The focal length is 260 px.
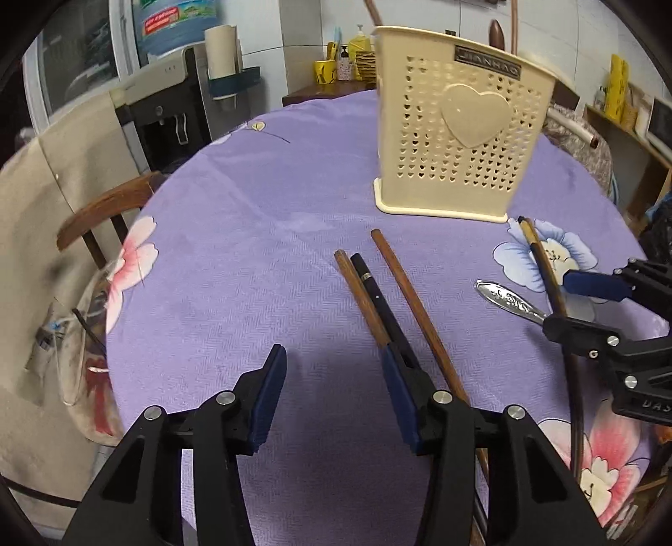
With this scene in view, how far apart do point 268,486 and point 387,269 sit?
0.499ft

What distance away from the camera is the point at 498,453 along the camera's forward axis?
0.052 m

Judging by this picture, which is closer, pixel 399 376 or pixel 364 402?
pixel 399 376

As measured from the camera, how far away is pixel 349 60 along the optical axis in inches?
28.67

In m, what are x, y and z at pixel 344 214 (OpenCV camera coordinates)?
(0.007, -0.057, 0.215)

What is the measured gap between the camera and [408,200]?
8.16 inches

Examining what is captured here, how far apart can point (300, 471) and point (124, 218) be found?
1.680 ft

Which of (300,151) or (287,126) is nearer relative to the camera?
(300,151)

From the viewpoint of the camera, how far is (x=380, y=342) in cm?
14.1

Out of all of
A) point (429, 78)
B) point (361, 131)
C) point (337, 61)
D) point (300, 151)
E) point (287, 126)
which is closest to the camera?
point (429, 78)

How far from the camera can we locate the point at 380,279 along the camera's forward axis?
170 mm

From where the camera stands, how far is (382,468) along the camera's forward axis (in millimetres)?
98

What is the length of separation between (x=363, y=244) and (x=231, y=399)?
0.147 m

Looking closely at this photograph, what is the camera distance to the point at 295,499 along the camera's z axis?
0.291 feet

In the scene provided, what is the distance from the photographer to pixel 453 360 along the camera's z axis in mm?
130

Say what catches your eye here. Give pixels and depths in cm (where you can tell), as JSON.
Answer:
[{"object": "wooden chair", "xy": [105, 210]}, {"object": "round table", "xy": [235, 235], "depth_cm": 20.5}, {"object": "cream utensil holder", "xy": [458, 130], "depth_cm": 14.7}, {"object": "water dispenser", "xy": [168, 105]}]

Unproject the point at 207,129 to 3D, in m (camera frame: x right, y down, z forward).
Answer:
(-0.380, -0.454, 0.596)

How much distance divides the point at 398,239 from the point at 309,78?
96.8 cm
